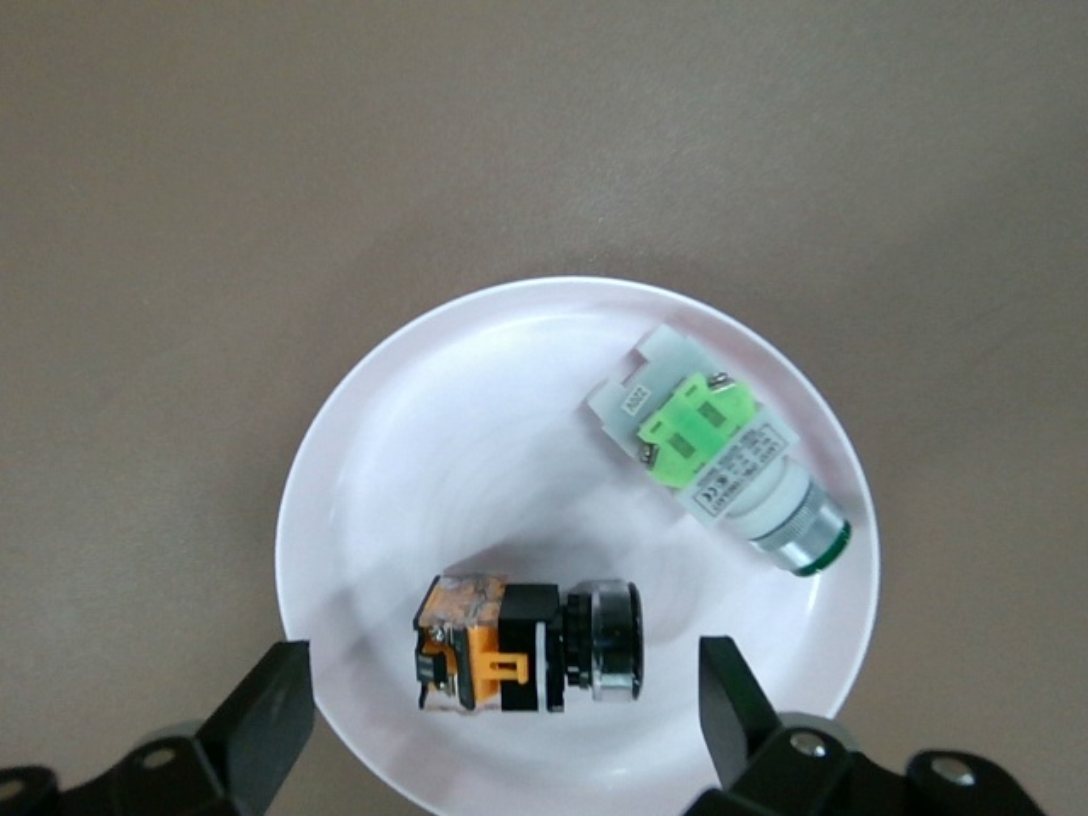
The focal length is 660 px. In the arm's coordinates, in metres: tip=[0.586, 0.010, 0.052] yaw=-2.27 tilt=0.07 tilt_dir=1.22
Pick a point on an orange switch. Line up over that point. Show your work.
Orange switch: at (529, 645)
Where the gripper would land: (516, 600)
Error right in the picture: about 0.004 m
Error up in the picture: about -0.011 m
Picture right, in the arm's axes = (cos(yaw), sin(yaw)) = (cos(-2.27), sin(-2.27)) = (-0.644, -0.765)
Picture up, in the arm's axes = (-sin(yaw), cos(yaw)) = (0.765, -0.644)
Move = error right * picture right + error up * picture up = 0.004 * (-0.644, -0.765) + (-0.011) * (0.765, -0.644) = (-0.011, 0.004) m
Target = tip + move = (0.586, 0.010) + (-0.011, 0.004) = (0.575, 0.014) m
Length of the move = sqrt((-0.011)^2 + 0.004^2) = 0.012 m
Lined up before the move (within 0.02 m)? 0.012 < 0.02, so yes
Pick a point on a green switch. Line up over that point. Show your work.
Green switch: at (723, 451)
Where the gripper would land: (516, 600)
Error right in the picture: about 0.058 m
Error up in the picture: about 0.045 m
Picture right, in the arm's axes = (cos(yaw), sin(yaw)) = (cos(-2.27), sin(-2.27)) = (-0.644, -0.765)
Picture up, in the arm's axes = (-sin(yaw), cos(yaw)) = (0.765, -0.644)
Move = error right * picture right + error up * picture up = 0.058 * (-0.644, -0.765) + 0.045 * (0.765, -0.644) = (-0.003, -0.073) m
Target = tip + move = (0.586, 0.010) + (-0.003, -0.073) = (0.583, -0.063) m
Length of the move = sqrt((-0.003)^2 + (-0.073)^2) = 0.073 m
Lined up before the move (within 0.02 m)? 0.073 >= 0.02, so no
